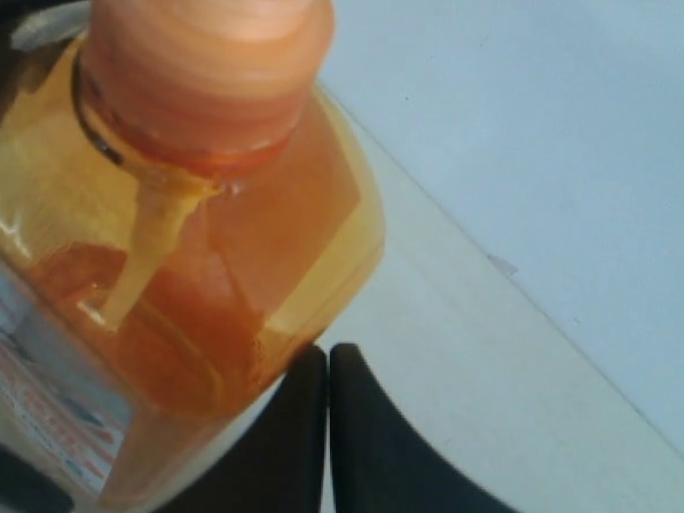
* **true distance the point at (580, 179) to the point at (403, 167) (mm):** 135
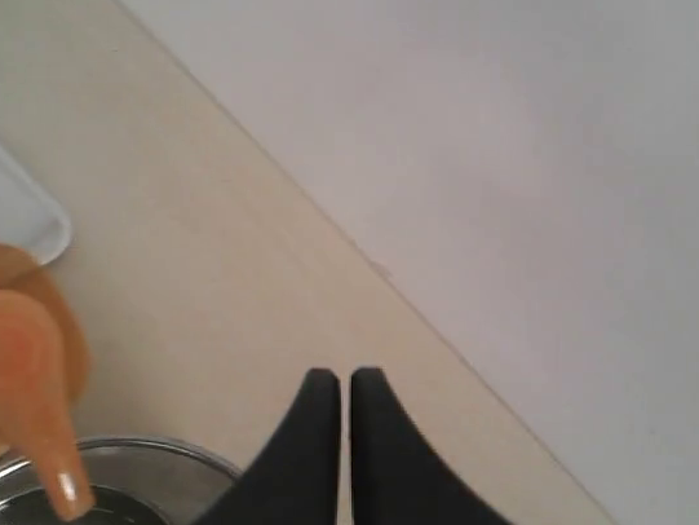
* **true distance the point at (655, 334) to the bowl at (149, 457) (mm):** 309
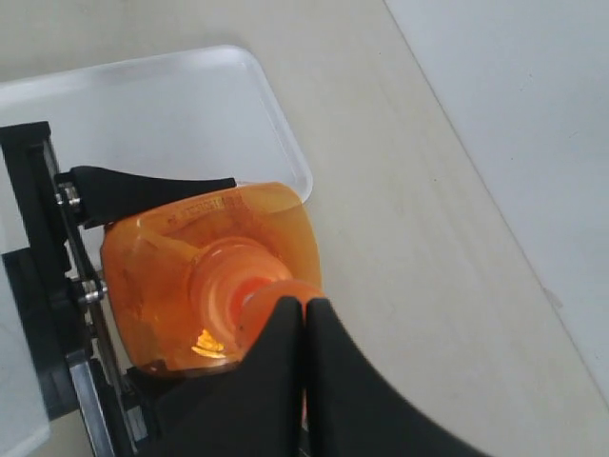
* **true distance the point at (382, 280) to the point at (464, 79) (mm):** 246
